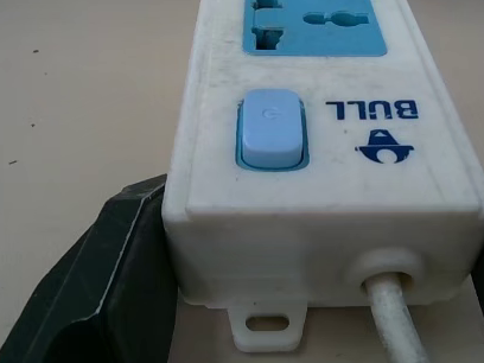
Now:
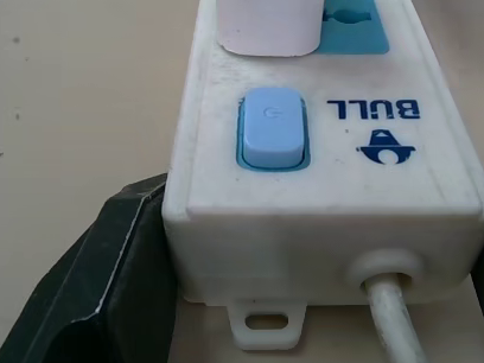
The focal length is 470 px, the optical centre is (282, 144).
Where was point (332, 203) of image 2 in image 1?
[331, 206]
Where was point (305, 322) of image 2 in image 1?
[306, 323]
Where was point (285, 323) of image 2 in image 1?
[286, 324]
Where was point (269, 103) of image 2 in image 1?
[271, 107]
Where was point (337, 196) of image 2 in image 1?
[336, 199]
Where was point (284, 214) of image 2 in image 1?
[282, 216]
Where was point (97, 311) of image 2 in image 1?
on the gripper
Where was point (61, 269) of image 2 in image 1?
on the gripper
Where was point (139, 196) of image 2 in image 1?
on the gripper
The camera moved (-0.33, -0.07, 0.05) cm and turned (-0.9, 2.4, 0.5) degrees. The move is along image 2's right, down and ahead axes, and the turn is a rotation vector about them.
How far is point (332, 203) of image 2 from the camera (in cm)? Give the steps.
Same point in image 1: (331, 206)
Lens distortion: small
Corrected for the turn = (331, 206) rotated by (0.9, -2.4, -0.5) degrees = (312, 198)
Disparity in x = 312 − 332 = -20 px
Pixels from centre = 312 − 282 = 30 px
Depth = (focal length × move right − pixels from centre × move ahead) / disparity = (470 × (-0.33) − 30 × 0.05) / (-20) = (-155.1 − 1.5) / (-20) = -156.6 / (-20) = 7.8 cm
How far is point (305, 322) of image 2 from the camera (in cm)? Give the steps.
Same point in image 1: (306, 323)
Lens distortion: small
Corrected for the turn = (306, 323) rotated by (0.9, -2.4, -0.5) degrees = (288, 314)
Disparity in x = 288 − 305 = -17 px
Pixels from centre = 288 − 282 = 6 px
Depth = (focal length × move right − pixels from centre × move ahead) / disparity = (470 × (-0.33) − 6 × 0.05) / (-17) = (-155.1 − 0.3) / (-17) = -155.4 / (-17) = 9.1 cm
